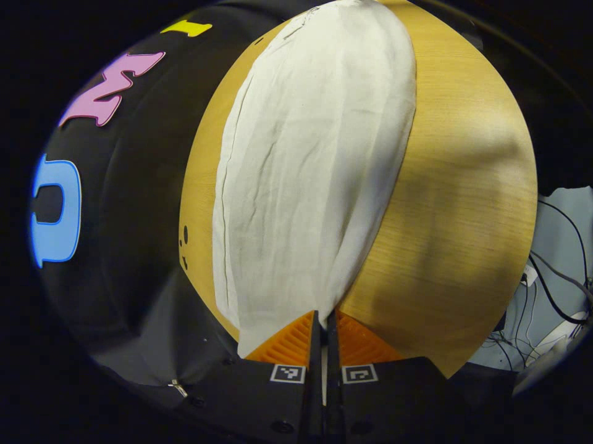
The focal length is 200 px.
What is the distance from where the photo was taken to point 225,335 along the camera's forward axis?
1.834 feet

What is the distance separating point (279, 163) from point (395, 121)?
123mm

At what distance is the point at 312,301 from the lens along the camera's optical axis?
17.0 centimetres

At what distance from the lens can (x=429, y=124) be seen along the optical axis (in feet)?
0.307

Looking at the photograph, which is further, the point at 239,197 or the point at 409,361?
the point at 239,197

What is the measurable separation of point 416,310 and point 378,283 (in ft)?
0.119

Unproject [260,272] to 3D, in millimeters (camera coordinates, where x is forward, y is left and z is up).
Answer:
(222, 44, -67)

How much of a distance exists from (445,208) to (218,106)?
0.580 m

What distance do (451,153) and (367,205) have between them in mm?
71

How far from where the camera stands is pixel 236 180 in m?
0.253

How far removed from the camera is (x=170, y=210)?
0.584 m

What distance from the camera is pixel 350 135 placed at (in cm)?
13.5

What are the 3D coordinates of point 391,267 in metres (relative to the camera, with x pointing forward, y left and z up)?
(0.118, -0.063, -0.035)

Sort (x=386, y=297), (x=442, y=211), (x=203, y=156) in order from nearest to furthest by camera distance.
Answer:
(x=442, y=211)
(x=386, y=297)
(x=203, y=156)

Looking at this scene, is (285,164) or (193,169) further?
(193,169)

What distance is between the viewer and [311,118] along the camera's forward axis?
16.8cm

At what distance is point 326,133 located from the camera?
0.516ft

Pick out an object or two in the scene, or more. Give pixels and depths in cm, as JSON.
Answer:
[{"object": "wooden desk", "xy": [462, 204], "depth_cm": 8.4}, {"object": "white trousers", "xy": [314, 166], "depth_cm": 16.8}]
